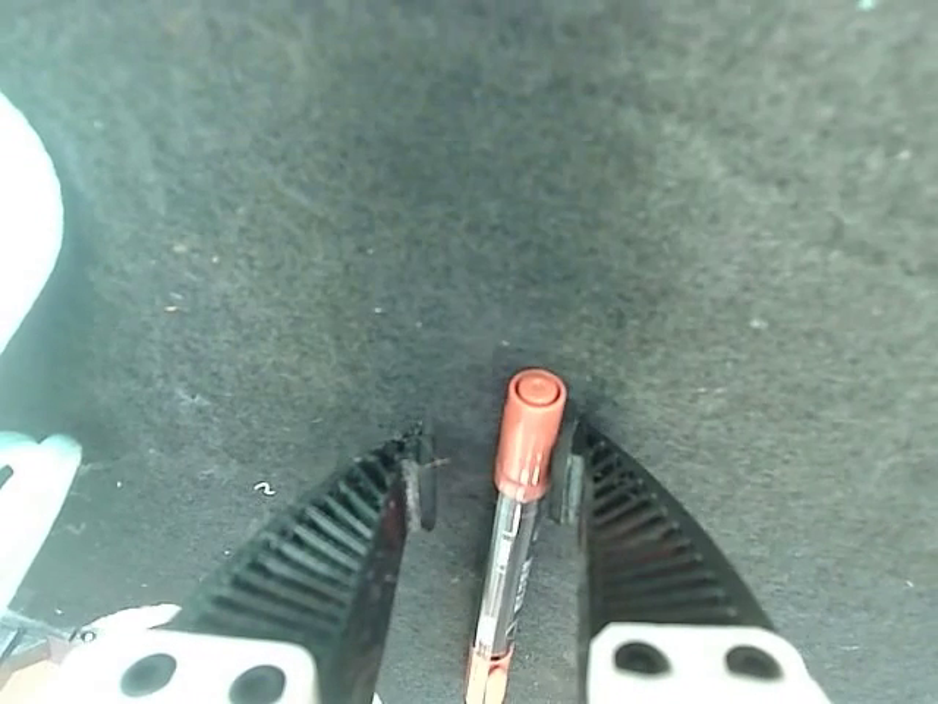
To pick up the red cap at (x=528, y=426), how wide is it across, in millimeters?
The red cap at (x=528, y=426): about 11 mm.
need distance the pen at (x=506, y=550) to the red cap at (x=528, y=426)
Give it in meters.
0.038 m or so.
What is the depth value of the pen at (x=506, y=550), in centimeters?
Estimated at 14.3 cm.
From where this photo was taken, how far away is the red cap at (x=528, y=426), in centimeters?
Roughly 11.9 cm.
